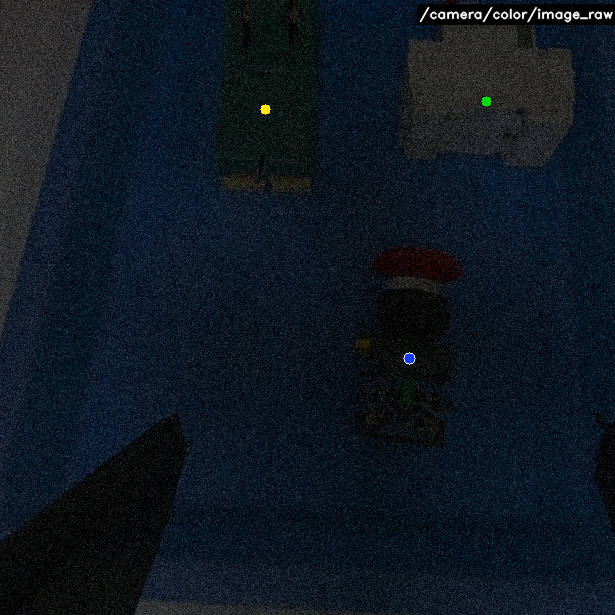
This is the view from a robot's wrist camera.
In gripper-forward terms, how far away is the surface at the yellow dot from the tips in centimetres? ~16.8 cm
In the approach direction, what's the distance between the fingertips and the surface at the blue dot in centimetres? ~8.2 cm
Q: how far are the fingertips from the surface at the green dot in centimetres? ~17.9 cm
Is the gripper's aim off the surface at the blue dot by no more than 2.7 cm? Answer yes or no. No
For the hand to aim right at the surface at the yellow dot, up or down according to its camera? Up
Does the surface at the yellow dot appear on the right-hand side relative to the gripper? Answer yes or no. No
